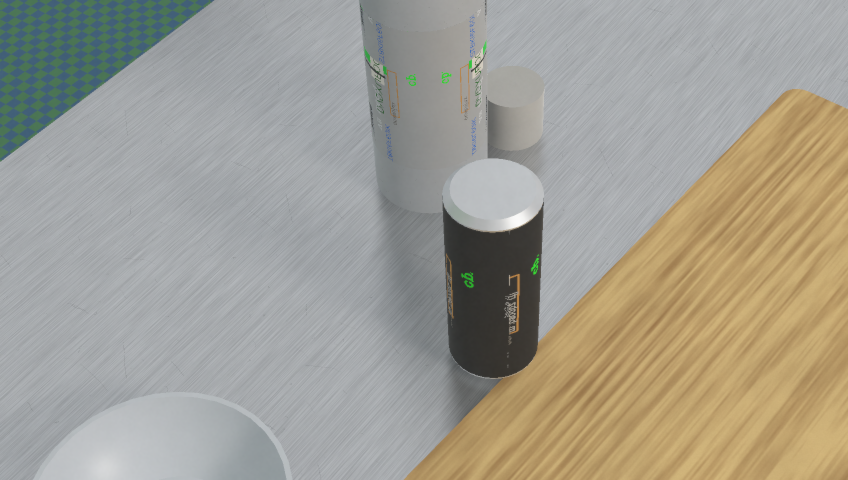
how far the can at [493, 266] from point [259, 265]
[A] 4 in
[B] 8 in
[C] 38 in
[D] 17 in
[B]
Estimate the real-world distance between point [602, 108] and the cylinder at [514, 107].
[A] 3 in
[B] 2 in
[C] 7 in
[A]
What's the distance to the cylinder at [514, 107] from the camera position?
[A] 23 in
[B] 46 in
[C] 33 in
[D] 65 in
[C]
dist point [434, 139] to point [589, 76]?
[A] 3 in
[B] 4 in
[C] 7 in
[C]
